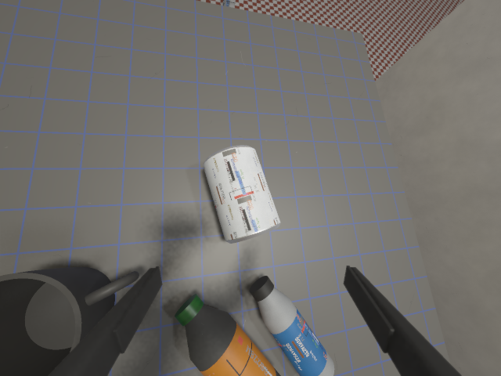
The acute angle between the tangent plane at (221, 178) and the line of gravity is 51 degrees.
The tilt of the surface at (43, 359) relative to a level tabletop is 84 degrees.
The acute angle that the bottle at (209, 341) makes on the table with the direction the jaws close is 48 degrees.
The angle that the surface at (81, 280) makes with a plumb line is 5 degrees.
